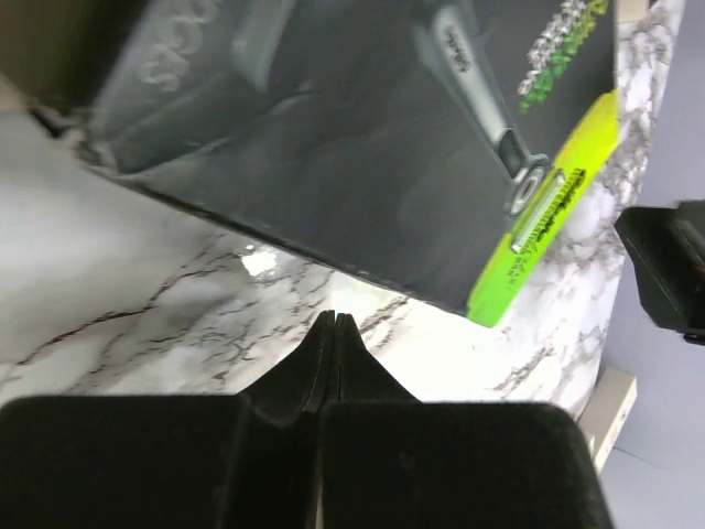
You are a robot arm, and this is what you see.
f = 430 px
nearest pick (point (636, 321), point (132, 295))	point (132, 295)
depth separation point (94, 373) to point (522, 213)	22 millimeters
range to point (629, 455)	577 millimeters
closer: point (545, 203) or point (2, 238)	point (2, 238)
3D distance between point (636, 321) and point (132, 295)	567 millimeters
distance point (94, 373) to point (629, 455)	671 millimeters
